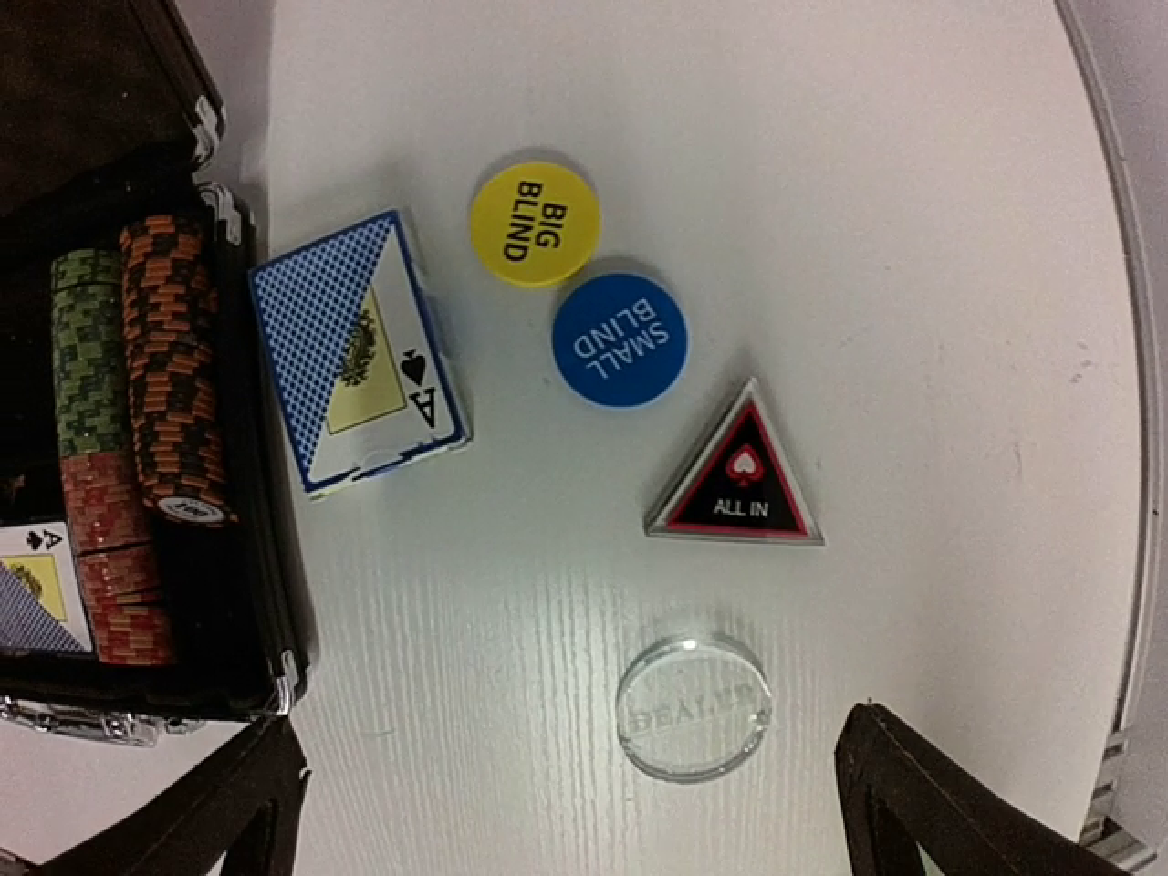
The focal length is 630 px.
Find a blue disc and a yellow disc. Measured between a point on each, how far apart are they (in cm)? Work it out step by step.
Blue disc: pixel (617, 333), depth ≈ 22.8 cm
Yellow disc: pixel (537, 210), depth ≈ 22.7 cm
Offset across the image ≈ 5.6 cm
Depth offset = 22.8 - 22.7 = 0.1 cm
Straight-line distance = sqrt(offset across the image^2 + depth offset^2) = sqrt(5.6^2 + 0.1^2) = 5.6 cm
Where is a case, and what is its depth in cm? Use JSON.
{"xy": [112, 126], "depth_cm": 18.0}
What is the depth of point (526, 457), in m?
0.235
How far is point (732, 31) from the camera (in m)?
0.228
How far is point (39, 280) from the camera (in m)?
0.202
